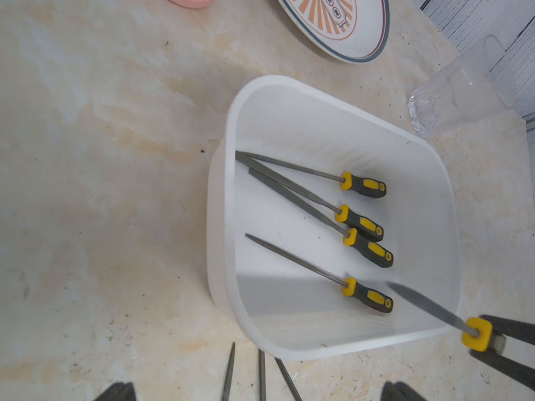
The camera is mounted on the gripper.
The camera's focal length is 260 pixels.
Query: How far left/right must the TCP travel to sit in line with the white storage box seen at [290, 309]? Reply in plain English.
Result: Around 0.037 metres to the right.
Query: Teleop check: in the wrist view, should I jog up or down to line up with the yellow-and-black handle seen at [369, 187], and how far? Reply in plain English.
Result: Just 0.007 metres up.
Query: How far ahead of your fingertips is the yellow-and-black handle seen at [369, 187], counting only the way the gripper faces? Reply in plain English.
Result: Looks like 0.195 metres.
Query: quick check: the yellow-and-black handle seen at [369, 187] left or right of the tool tip
Reply in plain English.
Result: Going by the photo, right.
Query: If we only count the gripper's forward direction, how far is the white storage box seen at [290, 309] from the fingertips? Reply in plain English.
Result: About 0.111 metres, forward only.
